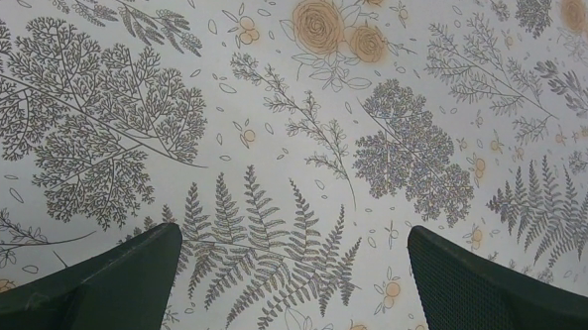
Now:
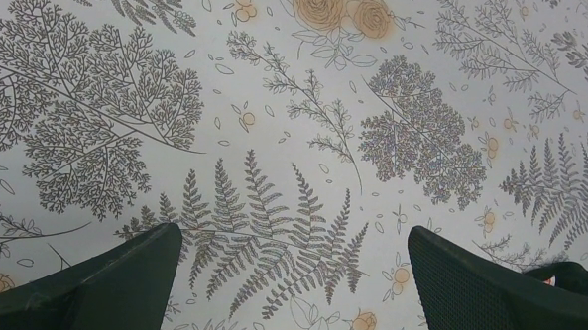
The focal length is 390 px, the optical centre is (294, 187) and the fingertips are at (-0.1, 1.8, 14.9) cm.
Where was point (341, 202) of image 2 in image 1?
[336, 217]
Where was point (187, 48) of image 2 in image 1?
[193, 67]
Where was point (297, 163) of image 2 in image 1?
[295, 178]
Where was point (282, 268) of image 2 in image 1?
[278, 279]
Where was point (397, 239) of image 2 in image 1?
[388, 253]
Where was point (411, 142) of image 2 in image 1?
[403, 161]
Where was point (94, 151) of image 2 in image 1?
[101, 162]
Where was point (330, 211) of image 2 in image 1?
[324, 225]
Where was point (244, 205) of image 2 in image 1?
[243, 218]
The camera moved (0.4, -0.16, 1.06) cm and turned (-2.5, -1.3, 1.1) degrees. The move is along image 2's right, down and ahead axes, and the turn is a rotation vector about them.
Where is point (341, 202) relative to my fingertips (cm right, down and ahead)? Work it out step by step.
In image 1: (336, 217)
Lens distortion: small
Without the rotation = (336, 217) rotated by (2.5, 1.3, -1.1) degrees = (345, 199)
Disparity in x = 345 - 341 = 4 px, too small to triangulate
Depth ≈ 26.1 cm
Right of the camera = (x - centre x) * depth / focal length = (341 - 294) * 26.1 / 390 = 3.1 cm
Down from the camera = (y - centre y) * depth / focal length = (202 - 187) * 26.1 / 390 = 1.0 cm
Offset = (right, down, depth) - fingertips = (3.1, 1.0, 26.1) - (-0.1, 1.8, 14.9) = (3.2, -0.8, 11.2) cm
Between the fingers? no
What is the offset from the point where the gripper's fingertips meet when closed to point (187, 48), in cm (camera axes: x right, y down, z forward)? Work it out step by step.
In image 1: (193, 67)
Lens distortion: small
Without the rotation = (193, 67) rotated by (2.5, 1.3, -1.1) degrees = (199, 51)
Disparity in x = 199 - 187 = 12 px
Pixels from centre = 199 - 294 = -95 px
Depth = (focal length * move right - pixels from centre * move ahead) / disparity = (390 * 0.4 - (-95) * 1.06) / 12 = (156 - (-100.7)) / 12 = 256.7 / 12 = 21.4 cm
Right of the camera = (x - centre x) * depth / focal length = (187 - 294) * 21.4 / 390 = -5.9 cm
Down from the camera = (y - centre y) * depth / focal length = (48 - 187) * 21.4 / 390 = -7.6 cm
Offset = (right, down, depth) - fingertips = (-5.9, -7.6, 21.4) - (-0.1, 1.8, 14.9) = (-5.8, -9.4, 6.5) cm
Between the fingers? no
